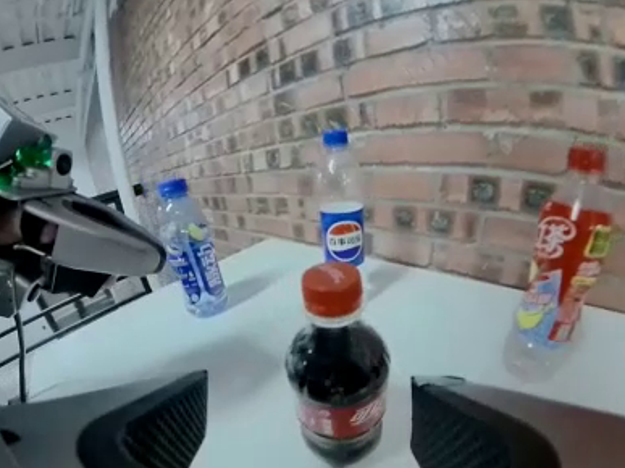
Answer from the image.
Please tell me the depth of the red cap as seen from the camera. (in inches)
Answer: About 4.2 in.
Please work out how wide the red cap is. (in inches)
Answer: About 1.1 in.
